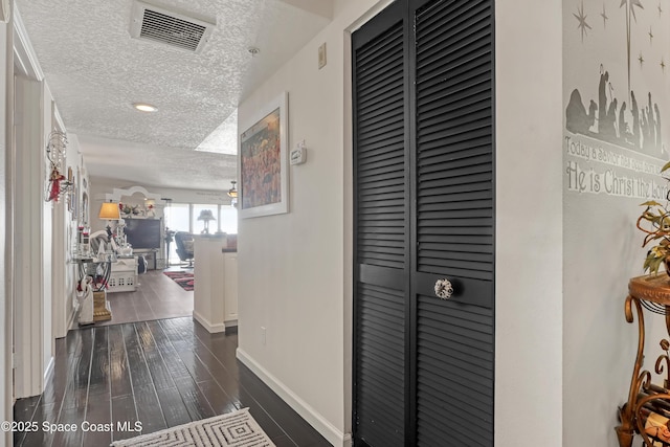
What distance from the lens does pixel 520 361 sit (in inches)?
42.7

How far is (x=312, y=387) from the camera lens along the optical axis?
7.03 feet

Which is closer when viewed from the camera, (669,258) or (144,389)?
(669,258)

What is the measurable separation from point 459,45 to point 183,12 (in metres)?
1.38

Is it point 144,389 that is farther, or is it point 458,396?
point 144,389

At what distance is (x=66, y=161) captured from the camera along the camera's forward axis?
152 inches

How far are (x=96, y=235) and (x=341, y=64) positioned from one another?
4.99 m

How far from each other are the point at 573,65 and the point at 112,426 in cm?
273

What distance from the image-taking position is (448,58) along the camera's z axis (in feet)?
4.41

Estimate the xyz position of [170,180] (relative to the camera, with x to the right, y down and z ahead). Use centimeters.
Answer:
(-442, -115, 995)

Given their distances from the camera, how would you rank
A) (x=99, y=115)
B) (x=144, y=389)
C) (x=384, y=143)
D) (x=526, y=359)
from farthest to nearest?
(x=99, y=115)
(x=144, y=389)
(x=384, y=143)
(x=526, y=359)

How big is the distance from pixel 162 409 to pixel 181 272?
7.95m

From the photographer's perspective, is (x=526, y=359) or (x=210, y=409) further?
(x=210, y=409)

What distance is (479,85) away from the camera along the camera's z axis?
123cm

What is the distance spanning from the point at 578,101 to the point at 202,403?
2.53m

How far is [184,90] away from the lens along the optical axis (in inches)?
112

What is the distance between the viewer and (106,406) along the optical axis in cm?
235

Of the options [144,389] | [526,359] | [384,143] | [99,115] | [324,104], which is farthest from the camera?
[99,115]

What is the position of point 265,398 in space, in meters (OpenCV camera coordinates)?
(-0.46, 1.17, 2.47)

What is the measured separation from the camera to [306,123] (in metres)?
2.23

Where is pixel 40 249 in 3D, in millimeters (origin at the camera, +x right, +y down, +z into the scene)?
(-2017, 179, 2539)

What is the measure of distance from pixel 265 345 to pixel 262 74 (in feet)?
6.45

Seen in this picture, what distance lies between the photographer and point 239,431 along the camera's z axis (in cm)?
204
